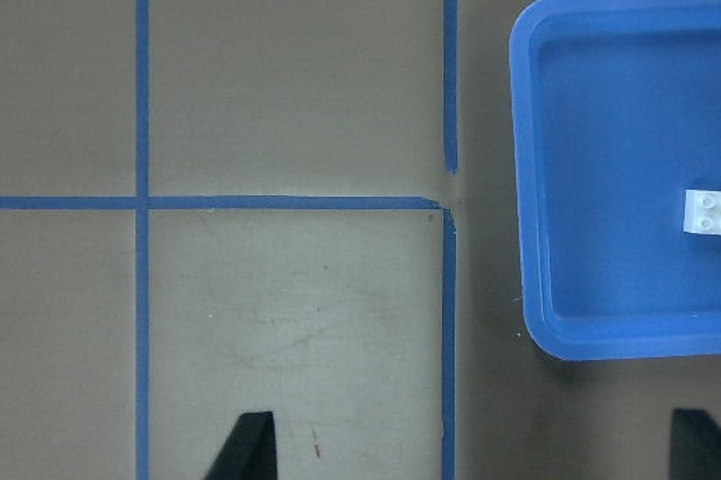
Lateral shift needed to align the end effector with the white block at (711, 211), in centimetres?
right: 19.6
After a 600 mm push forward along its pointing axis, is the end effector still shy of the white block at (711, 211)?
No.
